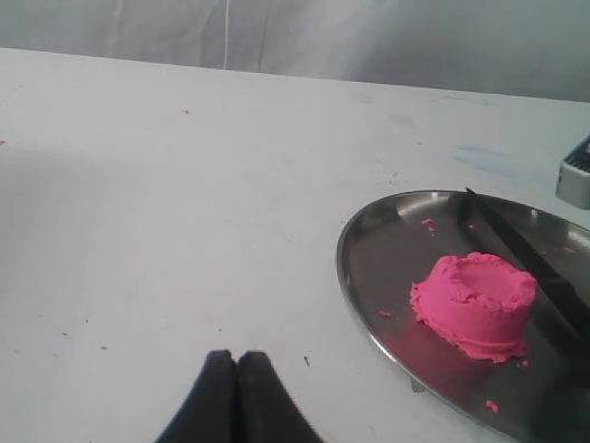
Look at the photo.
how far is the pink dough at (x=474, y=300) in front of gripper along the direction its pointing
Around 202 mm forward.
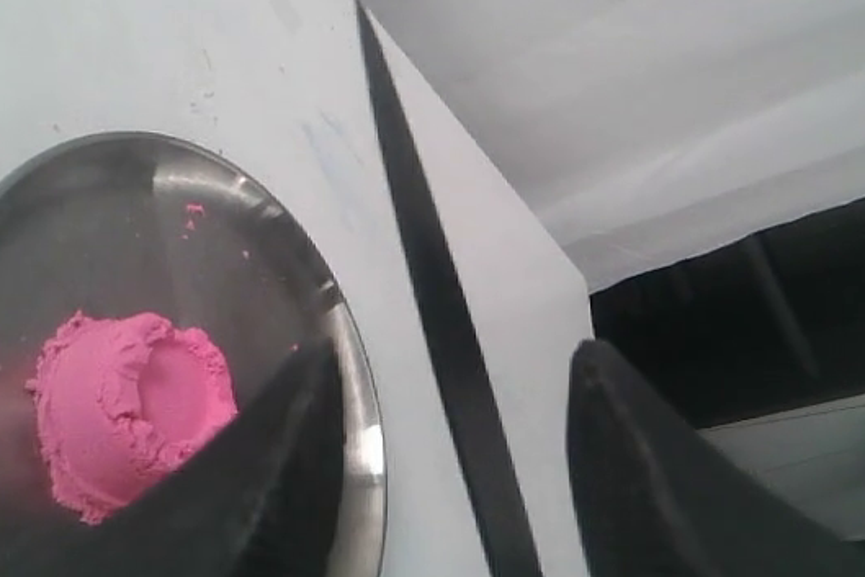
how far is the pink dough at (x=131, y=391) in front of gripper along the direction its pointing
Around 138 mm forward.
